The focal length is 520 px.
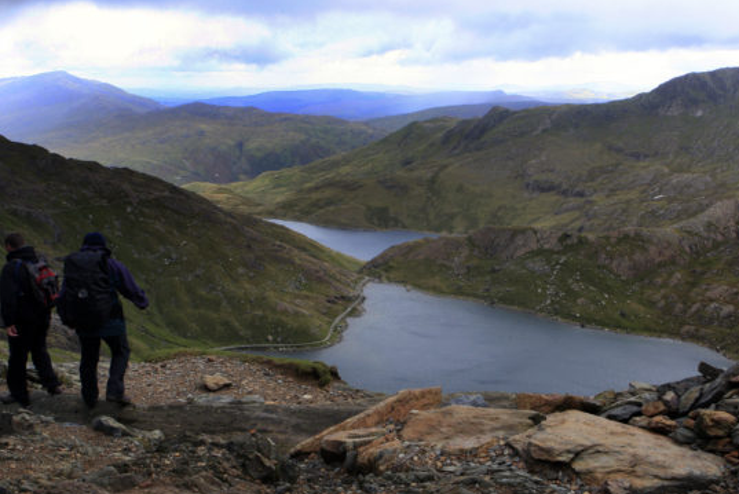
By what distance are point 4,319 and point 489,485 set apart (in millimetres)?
13678

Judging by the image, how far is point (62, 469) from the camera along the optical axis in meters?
11.9

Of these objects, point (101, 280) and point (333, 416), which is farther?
point (333, 416)

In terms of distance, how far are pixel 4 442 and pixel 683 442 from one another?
1677 cm

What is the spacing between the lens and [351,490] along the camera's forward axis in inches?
504

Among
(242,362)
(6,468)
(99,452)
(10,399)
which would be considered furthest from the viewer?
(242,362)

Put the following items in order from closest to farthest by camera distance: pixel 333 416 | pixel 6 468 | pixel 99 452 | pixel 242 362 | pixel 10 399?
pixel 6 468, pixel 99 452, pixel 10 399, pixel 333 416, pixel 242 362

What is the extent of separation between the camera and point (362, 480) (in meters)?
13.2

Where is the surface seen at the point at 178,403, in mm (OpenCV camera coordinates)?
(-6617, 5448, 18378)

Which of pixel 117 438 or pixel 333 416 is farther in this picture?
pixel 333 416

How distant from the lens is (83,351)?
1542 centimetres

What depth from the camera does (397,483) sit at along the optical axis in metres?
12.8

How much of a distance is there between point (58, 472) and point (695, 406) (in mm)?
16548

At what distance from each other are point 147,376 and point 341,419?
11209 mm

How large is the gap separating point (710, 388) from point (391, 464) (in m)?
9.59

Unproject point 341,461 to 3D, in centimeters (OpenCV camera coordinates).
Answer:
(-76, 597, 1458)

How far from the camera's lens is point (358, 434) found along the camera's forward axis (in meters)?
15.4

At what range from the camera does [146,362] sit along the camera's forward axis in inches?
1157

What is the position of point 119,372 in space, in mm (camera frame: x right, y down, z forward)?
(-7607, 3818, 16181)

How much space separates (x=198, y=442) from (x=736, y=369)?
52.1 feet

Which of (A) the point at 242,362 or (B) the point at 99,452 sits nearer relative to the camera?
(B) the point at 99,452

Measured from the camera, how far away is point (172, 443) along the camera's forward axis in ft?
46.3

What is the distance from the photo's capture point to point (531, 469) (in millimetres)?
12861
